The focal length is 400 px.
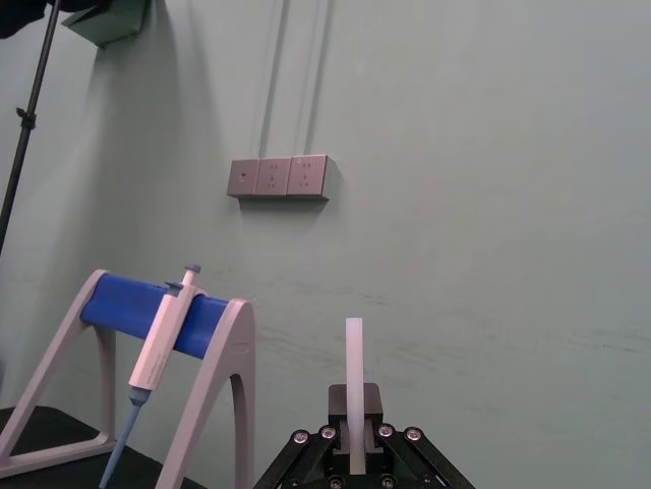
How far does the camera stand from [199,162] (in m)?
1.07

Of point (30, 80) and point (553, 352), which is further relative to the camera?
point (30, 80)

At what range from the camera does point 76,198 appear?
1.35m

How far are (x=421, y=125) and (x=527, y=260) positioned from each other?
32.3cm

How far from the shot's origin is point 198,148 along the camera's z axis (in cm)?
108.6

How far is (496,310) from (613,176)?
27.2 centimetres

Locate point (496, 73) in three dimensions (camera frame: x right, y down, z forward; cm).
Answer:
(30.5, -32.2, 72.4)

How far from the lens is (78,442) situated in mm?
598

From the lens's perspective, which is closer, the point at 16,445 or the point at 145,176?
the point at 16,445

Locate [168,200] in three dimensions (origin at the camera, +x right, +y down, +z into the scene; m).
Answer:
(-0.450, -0.142, 1.115)

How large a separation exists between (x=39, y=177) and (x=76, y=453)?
1324 millimetres

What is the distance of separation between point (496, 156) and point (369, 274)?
12.38 inches

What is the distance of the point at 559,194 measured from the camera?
645 millimetres

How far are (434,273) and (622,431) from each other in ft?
1.15

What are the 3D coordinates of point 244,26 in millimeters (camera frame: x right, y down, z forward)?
(-229, -604, 1073)

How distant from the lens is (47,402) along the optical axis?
1269 mm

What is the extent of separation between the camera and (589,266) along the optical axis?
1.998 ft

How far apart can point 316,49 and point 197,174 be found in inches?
17.40

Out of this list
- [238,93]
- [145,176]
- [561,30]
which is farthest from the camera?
[145,176]

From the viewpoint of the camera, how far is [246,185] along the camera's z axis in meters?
0.93

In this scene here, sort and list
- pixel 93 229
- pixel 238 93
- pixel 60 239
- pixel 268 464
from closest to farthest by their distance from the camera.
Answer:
1. pixel 268 464
2. pixel 238 93
3. pixel 93 229
4. pixel 60 239

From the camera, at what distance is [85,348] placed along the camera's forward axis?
121.1cm

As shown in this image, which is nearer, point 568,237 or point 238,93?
point 568,237
